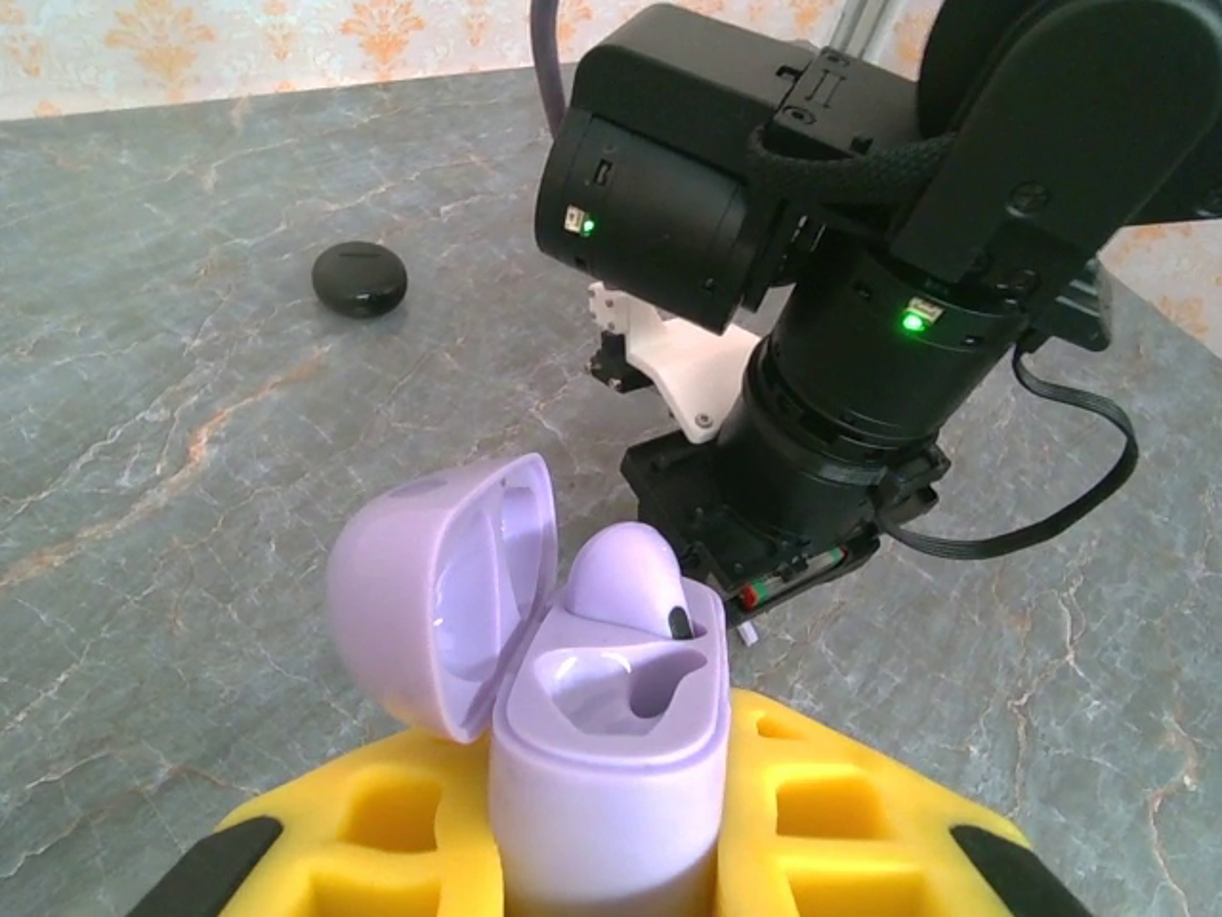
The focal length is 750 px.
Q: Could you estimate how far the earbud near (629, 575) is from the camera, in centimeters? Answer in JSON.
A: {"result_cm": 7.9}
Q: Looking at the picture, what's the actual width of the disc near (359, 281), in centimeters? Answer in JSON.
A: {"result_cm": 4.9}
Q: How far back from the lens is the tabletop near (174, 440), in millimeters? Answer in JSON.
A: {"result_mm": 335}
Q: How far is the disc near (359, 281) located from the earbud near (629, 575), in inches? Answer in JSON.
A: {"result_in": 14.1}
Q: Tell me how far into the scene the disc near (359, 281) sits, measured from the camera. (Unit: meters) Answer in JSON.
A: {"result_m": 0.394}
